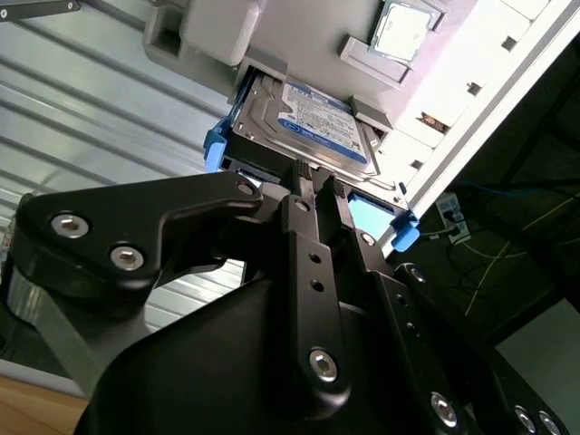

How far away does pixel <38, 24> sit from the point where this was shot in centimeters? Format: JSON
{"estimate_cm": 28.6}
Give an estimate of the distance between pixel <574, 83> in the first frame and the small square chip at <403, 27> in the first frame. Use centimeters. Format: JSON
{"estimate_cm": 107.9}
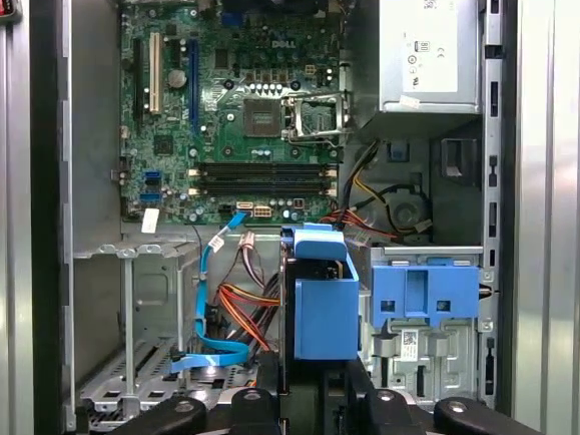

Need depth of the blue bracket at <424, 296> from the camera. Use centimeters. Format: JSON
{"estimate_cm": 30.1}
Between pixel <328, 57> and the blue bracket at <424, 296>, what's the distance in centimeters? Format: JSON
{"estimate_cm": 28.3}
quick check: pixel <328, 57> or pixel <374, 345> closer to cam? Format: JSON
{"estimate": "pixel <374, 345>"}
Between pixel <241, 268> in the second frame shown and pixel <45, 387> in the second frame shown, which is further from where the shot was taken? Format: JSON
{"estimate": "pixel <241, 268> in the second frame shown"}
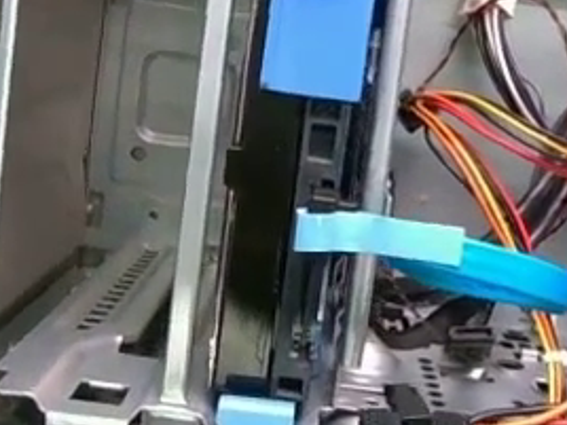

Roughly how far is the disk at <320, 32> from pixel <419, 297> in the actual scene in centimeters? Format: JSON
{"estimate_cm": 12.6}
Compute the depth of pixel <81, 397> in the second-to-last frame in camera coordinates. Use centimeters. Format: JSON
{"estimate_cm": 30.6}
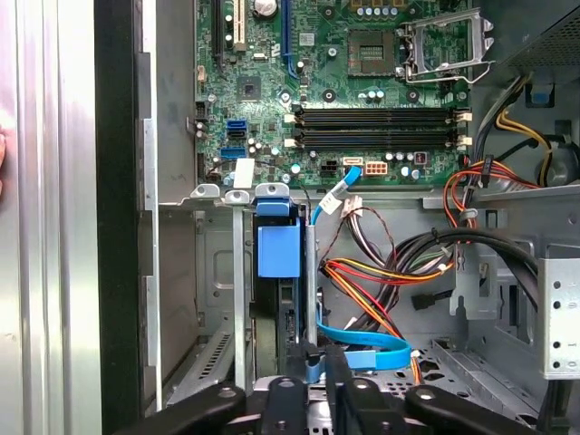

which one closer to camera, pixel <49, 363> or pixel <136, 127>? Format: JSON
{"estimate": "pixel <136, 127>"}
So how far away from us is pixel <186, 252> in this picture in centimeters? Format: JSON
{"estimate_cm": 30.3}
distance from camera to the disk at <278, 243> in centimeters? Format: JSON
{"estimate_cm": 18.3}
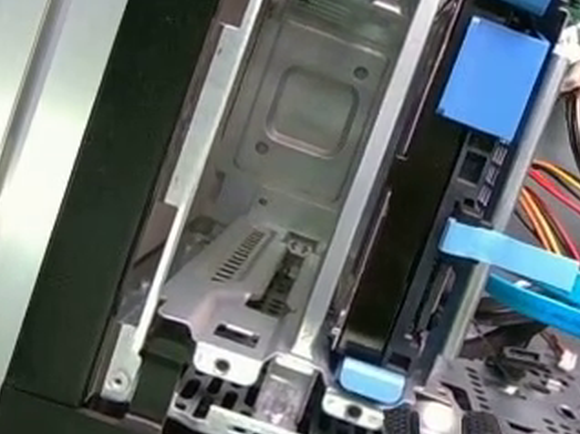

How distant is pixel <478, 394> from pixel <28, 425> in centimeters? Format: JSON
{"estimate_cm": 15.8}
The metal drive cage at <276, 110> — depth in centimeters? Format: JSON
{"estimate_cm": 33.6}
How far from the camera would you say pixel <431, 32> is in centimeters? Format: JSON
{"estimate_cm": 17.9}
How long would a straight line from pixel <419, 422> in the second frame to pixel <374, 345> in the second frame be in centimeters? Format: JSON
{"estimate_cm": 21.1}
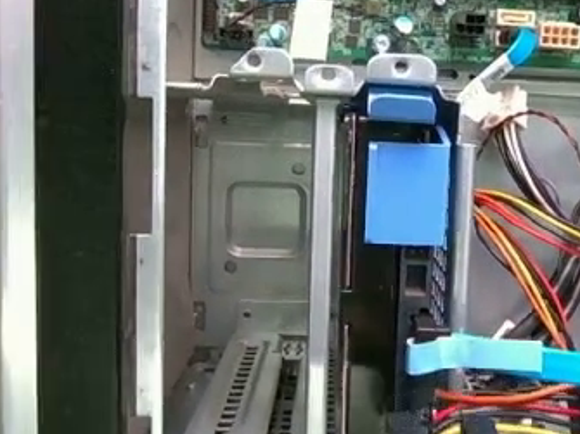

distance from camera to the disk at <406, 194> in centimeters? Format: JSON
{"estimate_cm": 17.2}
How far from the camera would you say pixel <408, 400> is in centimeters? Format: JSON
{"estimate_cm": 18.5}
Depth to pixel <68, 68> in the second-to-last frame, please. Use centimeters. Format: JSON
{"estimate_cm": 34.8}
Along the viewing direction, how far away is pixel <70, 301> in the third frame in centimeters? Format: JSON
{"estimate_cm": 25.4}
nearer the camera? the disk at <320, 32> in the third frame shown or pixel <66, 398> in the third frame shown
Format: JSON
{"estimate": "disk at <320, 32> in the third frame shown"}
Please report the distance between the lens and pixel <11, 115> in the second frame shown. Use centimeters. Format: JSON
{"estimate_cm": 45.3}
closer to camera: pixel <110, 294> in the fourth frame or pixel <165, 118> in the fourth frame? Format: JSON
{"estimate": "pixel <110, 294> in the fourth frame"}
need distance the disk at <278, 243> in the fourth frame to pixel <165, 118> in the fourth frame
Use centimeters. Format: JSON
{"estimate_cm": 13.4}
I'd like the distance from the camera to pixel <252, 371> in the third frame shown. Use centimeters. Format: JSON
{"estimate_cm": 19.1}
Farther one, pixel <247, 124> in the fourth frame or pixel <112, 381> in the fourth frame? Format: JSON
{"estimate": "pixel <247, 124> in the fourth frame"}
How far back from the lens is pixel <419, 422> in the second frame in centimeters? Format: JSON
{"estimate_cm": 10.1}
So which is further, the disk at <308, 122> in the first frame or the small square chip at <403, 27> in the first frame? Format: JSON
{"estimate": "small square chip"}
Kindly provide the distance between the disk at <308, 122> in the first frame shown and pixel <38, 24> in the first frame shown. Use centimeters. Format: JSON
{"estimate_cm": 24.4}
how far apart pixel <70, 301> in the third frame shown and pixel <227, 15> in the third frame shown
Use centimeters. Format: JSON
{"estimate_cm": 11.5}
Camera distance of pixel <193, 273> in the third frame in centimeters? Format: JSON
{"estimate_cm": 18.6}
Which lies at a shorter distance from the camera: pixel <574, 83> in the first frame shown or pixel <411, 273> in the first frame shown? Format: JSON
{"estimate": "pixel <411, 273> in the first frame shown"}
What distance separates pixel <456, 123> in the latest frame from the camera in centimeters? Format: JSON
{"estimate_cm": 17.9}
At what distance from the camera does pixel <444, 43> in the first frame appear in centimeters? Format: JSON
{"estimate_cm": 27.8}
